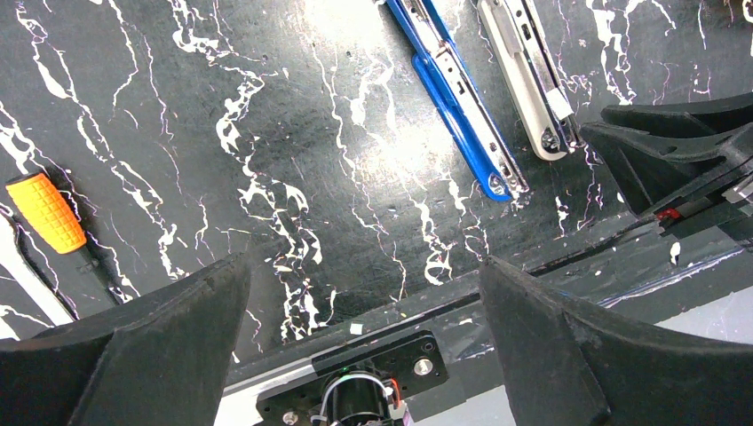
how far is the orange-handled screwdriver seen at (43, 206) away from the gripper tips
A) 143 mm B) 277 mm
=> B) 277 mm
